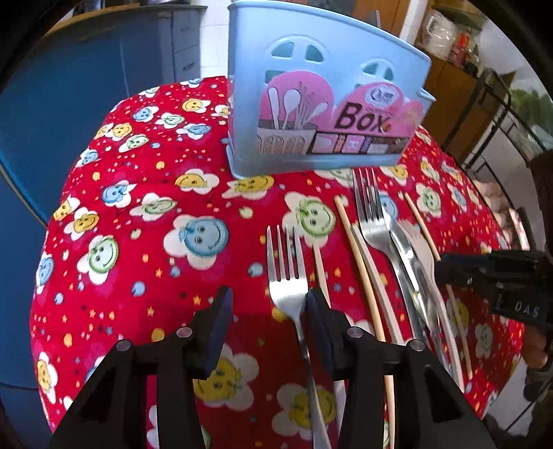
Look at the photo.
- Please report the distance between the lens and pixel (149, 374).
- 6.1 cm
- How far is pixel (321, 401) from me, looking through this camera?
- 9.0 cm
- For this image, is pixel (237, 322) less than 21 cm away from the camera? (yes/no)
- yes
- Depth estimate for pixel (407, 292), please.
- 12.8 cm
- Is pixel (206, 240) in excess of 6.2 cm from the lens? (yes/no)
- yes
